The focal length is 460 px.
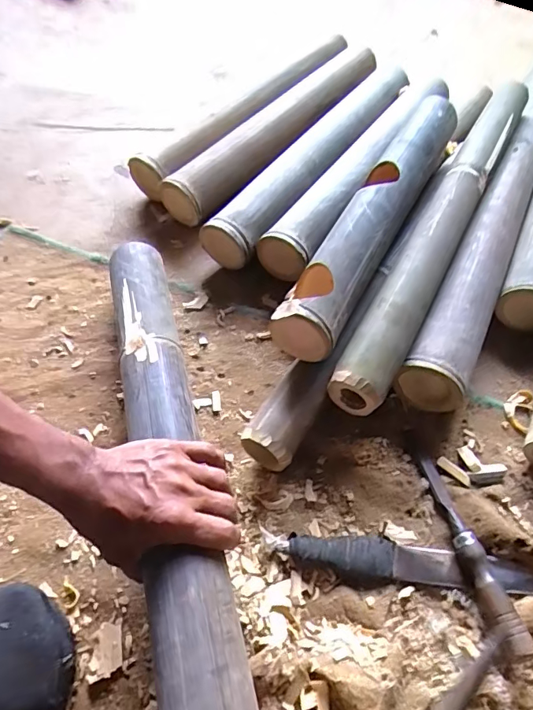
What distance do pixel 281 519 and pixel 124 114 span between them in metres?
0.779

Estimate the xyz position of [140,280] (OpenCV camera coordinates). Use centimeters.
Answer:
(-15.5, -9.2, 57.6)

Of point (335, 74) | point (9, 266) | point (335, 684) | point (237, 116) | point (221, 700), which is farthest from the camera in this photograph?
point (335, 74)

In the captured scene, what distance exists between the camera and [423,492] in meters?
0.496

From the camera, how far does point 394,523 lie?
48.5 centimetres

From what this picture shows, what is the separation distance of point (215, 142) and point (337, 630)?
0.678 m

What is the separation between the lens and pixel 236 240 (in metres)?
0.613

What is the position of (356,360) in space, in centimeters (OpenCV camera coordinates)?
(9.5, 0.6, 48.9)

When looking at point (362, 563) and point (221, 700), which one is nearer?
point (221, 700)

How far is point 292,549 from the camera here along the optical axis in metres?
0.455

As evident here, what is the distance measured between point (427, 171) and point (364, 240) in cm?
18.9

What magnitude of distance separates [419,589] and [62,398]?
0.450 m

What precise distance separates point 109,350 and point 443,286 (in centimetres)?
42.9

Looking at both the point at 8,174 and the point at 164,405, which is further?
the point at 8,174

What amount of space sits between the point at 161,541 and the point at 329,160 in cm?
61.1

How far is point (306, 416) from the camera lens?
0.495m

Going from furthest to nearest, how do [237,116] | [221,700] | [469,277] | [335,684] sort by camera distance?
[237,116], [469,277], [335,684], [221,700]

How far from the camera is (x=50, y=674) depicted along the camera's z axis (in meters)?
0.396

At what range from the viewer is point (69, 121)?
0.883m

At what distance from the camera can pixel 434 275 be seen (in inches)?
22.52

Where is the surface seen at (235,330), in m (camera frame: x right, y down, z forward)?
(-0.041, -0.033, 0.625)

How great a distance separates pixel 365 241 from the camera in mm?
542

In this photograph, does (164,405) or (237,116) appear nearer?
(164,405)
